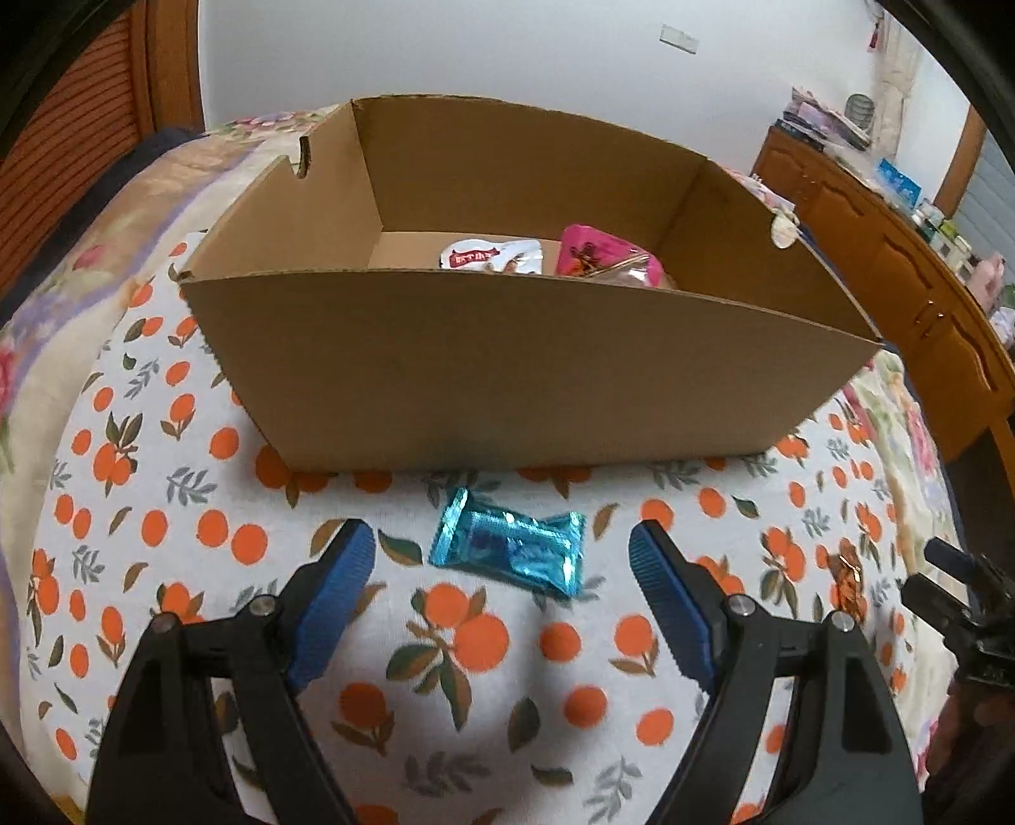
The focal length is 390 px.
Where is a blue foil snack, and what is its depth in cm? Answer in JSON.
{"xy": [481, 537], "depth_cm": 16.5}
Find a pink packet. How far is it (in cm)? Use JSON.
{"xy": [590, 250], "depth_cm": 25.6}
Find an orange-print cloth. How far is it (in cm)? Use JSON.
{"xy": [467, 700], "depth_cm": 13.6}
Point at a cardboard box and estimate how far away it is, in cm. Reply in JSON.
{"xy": [361, 356], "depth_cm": 10.9}
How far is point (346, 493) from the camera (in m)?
0.179
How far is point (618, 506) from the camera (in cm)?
20.0
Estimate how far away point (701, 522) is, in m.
0.201
